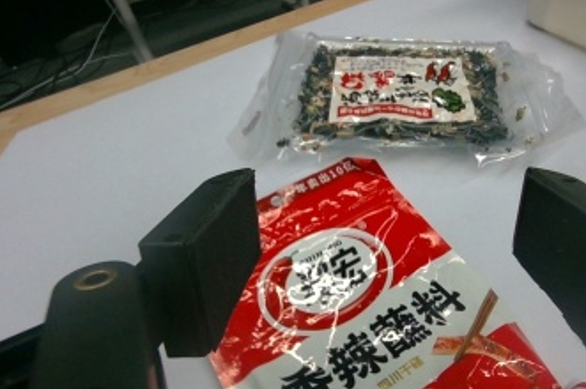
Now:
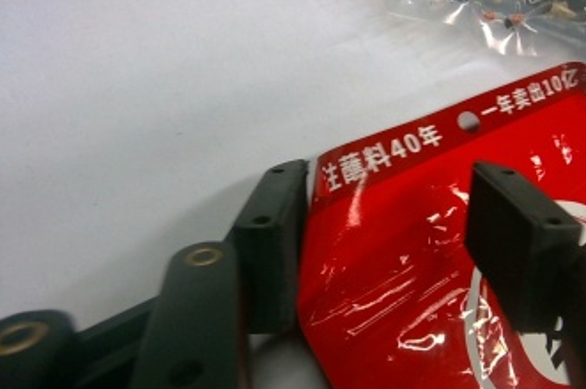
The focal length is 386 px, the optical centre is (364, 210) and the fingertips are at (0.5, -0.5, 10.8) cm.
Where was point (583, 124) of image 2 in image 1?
[358, 187]
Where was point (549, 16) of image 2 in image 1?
[338, 139]
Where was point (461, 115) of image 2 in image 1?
[272, 198]
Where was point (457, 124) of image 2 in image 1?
[270, 202]
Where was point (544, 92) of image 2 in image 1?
[330, 177]
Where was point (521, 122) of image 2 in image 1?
[312, 194]
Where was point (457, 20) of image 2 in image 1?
[283, 156]
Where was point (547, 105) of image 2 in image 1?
[333, 182]
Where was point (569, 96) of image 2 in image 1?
[349, 174]
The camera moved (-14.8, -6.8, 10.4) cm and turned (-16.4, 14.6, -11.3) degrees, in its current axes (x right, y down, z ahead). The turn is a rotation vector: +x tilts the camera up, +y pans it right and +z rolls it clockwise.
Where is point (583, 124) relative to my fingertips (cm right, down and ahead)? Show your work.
Match in image 1: (358, 187)
Lens distortion: small
With the camera's turn undone = (358, 187) rotated by (16.4, -14.6, 11.3) degrees = (270, 57)
Parallax in x = 270 - 583 = -313 px
Pixels from centre = 270 - 364 = -94 px
Depth = (focal length * move right - pixels from centre * move ahead) / parallax = (386 * (-14.8) - (-94) * 10.4) / (-313) = (-5712.8 - (-977.6)) / (-313) = -4735.2 / (-313) = 15.1 cm
Right of the camera = (x - centre x) * depth / focal length = (583 - 364) * 15.1 / 386 = 8.6 cm
Down from the camera = (y - centre y) * depth / focal length = (124 - 210) * 15.1 / 386 = -3.4 cm
Offset = (right, down, depth) - fingertips = (8.6, -3.4, 15.1) - (0.5, -0.5, 10.8) = (8.1, -2.9, 4.3) cm
Between the fingers? no
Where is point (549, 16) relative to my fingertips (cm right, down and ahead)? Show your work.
Match in image 1: (338, 139)
Lens distortion: small
With the camera's turn undone = (338, 139) rotated by (16.4, -14.6, 11.3) degrees = (256, -7)
Parallax in x = 256 - 549 = -293 px
Pixels from centre = 256 - 364 = -108 px
Depth = (focal length * move right - pixels from centre * move ahead) / parallax = (386 * (-14.8) - (-108) * 10.4) / (-293) = (-5712.8 - (-1123.2)) / (-293) = -4589.6 / (-293) = 15.7 cm
Right of the camera = (x - centre x) * depth / focal length = (549 - 364) * 15.7 / 386 = 7.5 cm
Down from the camera = (y - centre y) * depth / focal length = (16 - 210) * 15.7 / 386 = -7.9 cm
Offset = (right, down, depth) - fingertips = (7.5, -7.9, 15.7) - (0.5, -0.5, 10.8) = (7.0, -7.4, 4.9) cm
Between the fingers? no
